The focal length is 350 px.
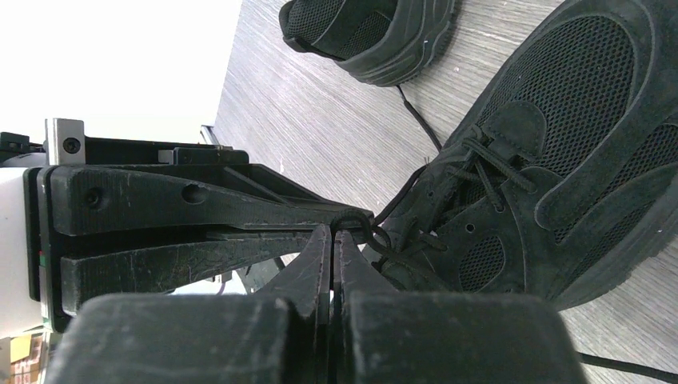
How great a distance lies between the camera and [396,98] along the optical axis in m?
0.307

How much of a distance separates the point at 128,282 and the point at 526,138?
17.0cm

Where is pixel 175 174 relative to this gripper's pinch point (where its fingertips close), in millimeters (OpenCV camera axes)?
(-69, -25, 1)

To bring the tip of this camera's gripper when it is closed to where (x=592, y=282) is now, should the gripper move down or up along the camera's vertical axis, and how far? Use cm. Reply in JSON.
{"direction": "down", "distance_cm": 2.5}

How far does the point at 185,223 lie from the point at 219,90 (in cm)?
64.1

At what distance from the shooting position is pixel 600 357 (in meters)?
0.181

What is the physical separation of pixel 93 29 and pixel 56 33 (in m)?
0.053

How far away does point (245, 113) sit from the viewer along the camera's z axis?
593mm

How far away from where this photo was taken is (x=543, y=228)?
0.484 ft

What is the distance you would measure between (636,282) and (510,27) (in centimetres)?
16.7

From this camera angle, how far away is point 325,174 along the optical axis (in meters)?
0.393

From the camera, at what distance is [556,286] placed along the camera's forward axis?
0.519 feet

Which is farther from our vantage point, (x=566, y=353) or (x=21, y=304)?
(x=21, y=304)

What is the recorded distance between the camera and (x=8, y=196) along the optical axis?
117 mm

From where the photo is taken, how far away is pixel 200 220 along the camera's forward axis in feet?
0.458

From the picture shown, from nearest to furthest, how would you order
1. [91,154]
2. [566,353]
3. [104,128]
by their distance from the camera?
[566,353] < [91,154] < [104,128]

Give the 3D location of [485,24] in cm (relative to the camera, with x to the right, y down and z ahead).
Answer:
(10.1, -11.8, 24.0)

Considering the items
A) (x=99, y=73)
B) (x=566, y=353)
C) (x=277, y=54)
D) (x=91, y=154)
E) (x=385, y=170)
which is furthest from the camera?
(x=99, y=73)

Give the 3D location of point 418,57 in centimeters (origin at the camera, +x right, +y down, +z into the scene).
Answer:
(5.8, -10.1, 25.6)

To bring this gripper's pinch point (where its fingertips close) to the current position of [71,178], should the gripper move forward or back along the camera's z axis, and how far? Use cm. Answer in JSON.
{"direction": "back", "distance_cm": 3.8}

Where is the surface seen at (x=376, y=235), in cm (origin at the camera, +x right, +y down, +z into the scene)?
(1.9, 2.3, 18.5)

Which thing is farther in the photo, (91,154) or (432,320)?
(91,154)

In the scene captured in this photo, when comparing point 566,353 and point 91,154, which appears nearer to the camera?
point 566,353

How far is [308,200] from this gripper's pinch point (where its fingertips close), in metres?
0.025

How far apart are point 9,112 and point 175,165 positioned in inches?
27.22

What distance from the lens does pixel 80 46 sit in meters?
0.596

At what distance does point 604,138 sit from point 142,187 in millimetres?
177
